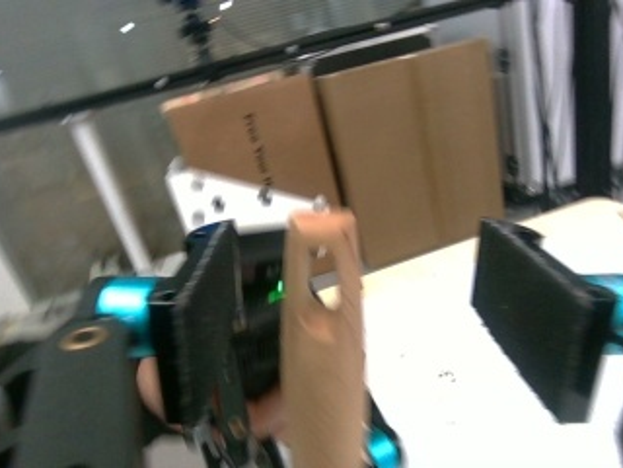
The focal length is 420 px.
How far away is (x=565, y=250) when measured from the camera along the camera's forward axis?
0.548 m

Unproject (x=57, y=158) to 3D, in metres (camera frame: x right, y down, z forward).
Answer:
(-1.330, -0.393, 2.208)

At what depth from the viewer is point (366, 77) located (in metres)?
1.773

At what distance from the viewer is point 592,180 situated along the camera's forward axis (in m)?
1.346

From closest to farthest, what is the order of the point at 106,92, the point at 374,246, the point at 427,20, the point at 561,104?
the point at 106,92, the point at 427,20, the point at 561,104, the point at 374,246

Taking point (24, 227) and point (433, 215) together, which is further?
point (24, 227)

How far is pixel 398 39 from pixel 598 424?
205.0 centimetres

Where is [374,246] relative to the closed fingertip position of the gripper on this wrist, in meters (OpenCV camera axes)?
(0.286, 0.053, 1.867)

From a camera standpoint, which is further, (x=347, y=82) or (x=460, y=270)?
(x=347, y=82)

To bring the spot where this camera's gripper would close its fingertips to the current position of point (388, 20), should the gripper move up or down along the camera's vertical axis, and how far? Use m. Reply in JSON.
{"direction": "up", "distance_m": 0.578}

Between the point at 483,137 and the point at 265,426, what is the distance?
201.9 cm

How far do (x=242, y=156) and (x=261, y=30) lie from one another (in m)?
0.724

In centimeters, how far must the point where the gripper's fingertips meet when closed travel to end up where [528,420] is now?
30.8

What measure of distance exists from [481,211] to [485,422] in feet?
6.148

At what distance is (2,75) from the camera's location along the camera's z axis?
209.2 cm

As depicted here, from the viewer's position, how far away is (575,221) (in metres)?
0.617

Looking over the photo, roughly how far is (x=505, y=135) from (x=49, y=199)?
239.6cm

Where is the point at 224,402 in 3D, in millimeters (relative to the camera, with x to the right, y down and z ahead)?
(-34, 67, 167)

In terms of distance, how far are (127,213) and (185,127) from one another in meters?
0.617

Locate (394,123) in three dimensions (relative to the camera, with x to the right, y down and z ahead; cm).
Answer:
(36.1, -48.0, 184.3)

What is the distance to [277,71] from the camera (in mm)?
1930

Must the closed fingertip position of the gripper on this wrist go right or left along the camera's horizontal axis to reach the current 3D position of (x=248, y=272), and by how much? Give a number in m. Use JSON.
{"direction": "left", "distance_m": 0.039}

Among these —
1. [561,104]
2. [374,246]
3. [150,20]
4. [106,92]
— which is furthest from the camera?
[150,20]

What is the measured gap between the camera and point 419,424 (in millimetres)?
356

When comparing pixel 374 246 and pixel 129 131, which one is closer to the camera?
pixel 374 246

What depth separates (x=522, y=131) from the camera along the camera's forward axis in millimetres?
2043

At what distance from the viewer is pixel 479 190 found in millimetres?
2029
